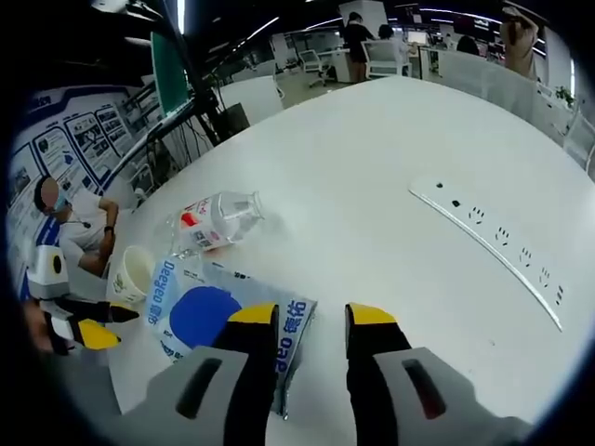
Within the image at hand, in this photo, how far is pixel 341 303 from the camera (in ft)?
0.501

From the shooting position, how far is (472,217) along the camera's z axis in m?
0.162

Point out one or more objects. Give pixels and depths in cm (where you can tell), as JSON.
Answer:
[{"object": "white power strip", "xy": [492, 242]}, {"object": "cup", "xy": [130, 272]}, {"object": "table", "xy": [372, 149], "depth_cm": 28.3}, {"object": "seated person", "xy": [79, 228]}, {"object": "packet", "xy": [209, 315], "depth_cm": 16.1}, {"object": "bottle", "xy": [218, 221], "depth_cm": 19.2}]

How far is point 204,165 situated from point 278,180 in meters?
0.246

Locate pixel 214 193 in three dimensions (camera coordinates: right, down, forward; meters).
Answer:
(-0.165, -0.041, 0.315)

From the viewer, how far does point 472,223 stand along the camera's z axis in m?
0.158

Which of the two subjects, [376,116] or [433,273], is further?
[376,116]

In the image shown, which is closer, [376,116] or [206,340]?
[206,340]

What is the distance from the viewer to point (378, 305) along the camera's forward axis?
0.468 feet

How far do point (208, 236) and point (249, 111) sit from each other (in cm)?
183.9

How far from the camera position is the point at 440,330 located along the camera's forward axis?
0.363 feet

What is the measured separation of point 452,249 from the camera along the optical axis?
15.1 cm

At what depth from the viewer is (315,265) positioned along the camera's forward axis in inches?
7.20

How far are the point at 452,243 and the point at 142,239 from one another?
20.11 inches

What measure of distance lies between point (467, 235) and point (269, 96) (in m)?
1.996

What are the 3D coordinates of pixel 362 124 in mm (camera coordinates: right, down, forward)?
(106, -181, 346)

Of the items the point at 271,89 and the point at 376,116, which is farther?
the point at 271,89

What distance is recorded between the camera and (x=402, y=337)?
0.225 feet
